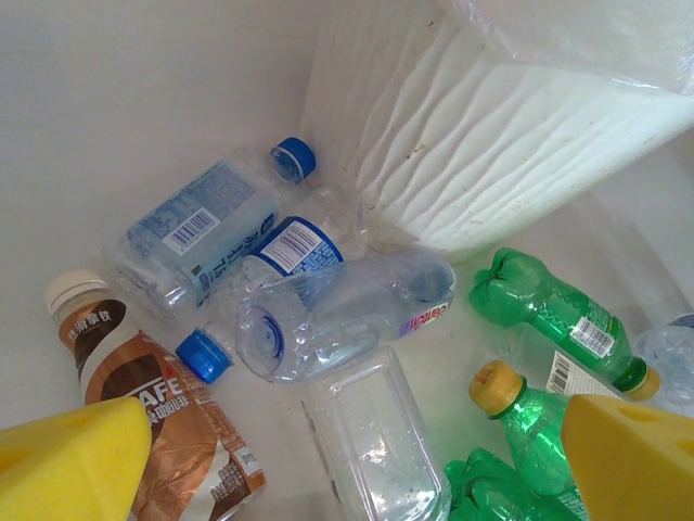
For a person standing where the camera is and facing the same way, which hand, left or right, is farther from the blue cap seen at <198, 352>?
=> Right.
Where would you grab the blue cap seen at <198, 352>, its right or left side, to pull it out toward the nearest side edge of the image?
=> Left.
